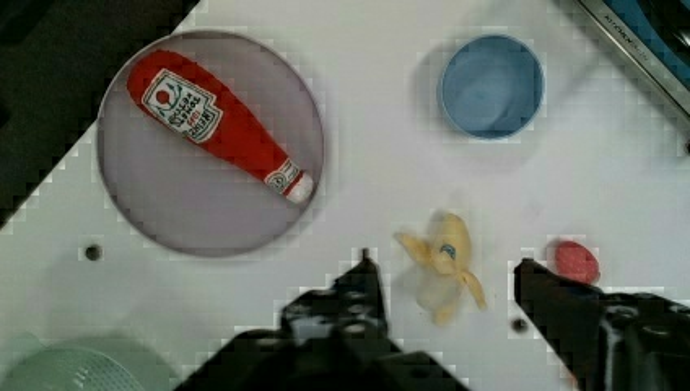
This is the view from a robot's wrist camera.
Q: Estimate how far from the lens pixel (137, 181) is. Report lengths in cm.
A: 54.4
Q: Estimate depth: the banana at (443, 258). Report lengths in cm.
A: 55.4
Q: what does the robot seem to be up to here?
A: picking up the yellow toy
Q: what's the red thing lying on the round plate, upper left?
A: ketchup bottle
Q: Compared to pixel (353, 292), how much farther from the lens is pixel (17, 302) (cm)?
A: 41.9
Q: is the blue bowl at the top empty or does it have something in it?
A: The blue bowl looks empty.
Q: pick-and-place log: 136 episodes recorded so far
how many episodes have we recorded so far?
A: We've recorded 136 episodes so far.
